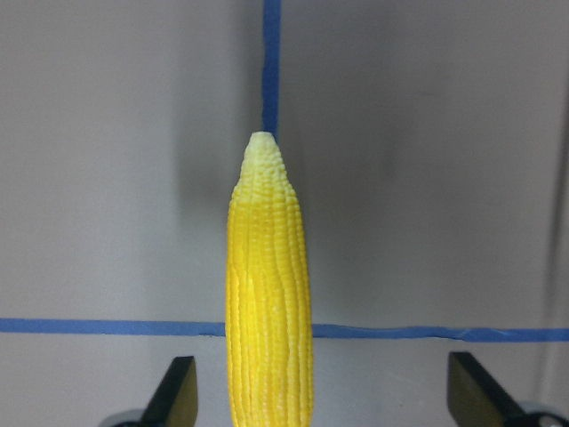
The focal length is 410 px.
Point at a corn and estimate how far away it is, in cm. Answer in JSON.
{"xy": [268, 309], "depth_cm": 22.2}
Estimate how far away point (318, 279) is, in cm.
27.0
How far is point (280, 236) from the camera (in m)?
0.221
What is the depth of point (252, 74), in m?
0.243
